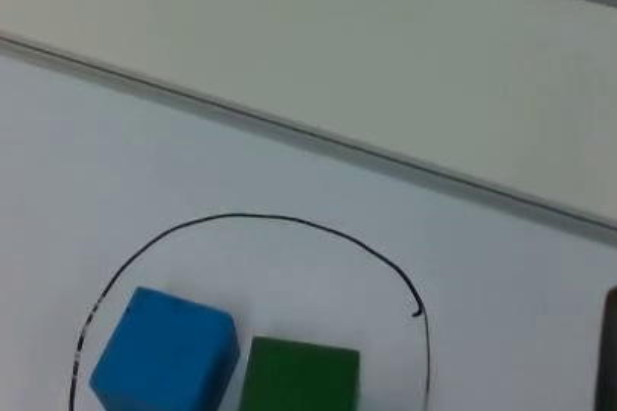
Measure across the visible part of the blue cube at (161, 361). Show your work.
Actual span ~ 6.1 cm
Edges: (109, 340), (225, 388)
Apparent span = sqrt((225 - 109)**2 + (388 - 340)**2) = 126 px
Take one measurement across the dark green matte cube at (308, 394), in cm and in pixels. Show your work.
Actual span ~ 5.0 cm
Edges: (244, 386), (356, 401)
Apparent span = sqrt((356 - 244)**2 + (401 - 386)**2) = 113 px
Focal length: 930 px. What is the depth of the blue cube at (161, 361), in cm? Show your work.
Depth = focal length * actual span / apparent span = 930 * 6.1 / 126 = 45.0 cm
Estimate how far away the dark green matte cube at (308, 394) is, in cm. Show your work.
Depth = focal length * actual span / apparent span = 930 * 5.0 / 113 = 41.2 cm
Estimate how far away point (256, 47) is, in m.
0.612
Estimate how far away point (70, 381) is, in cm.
47.3
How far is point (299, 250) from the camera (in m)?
0.514
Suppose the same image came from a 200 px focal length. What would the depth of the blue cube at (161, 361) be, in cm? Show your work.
Depth = focal length * actual span / apparent span = 200 * 6.1 / 126 = 9.7 cm
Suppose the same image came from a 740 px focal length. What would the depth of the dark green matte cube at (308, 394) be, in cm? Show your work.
Depth = focal length * actual span / apparent span = 740 * 5.0 / 113 = 32.7 cm
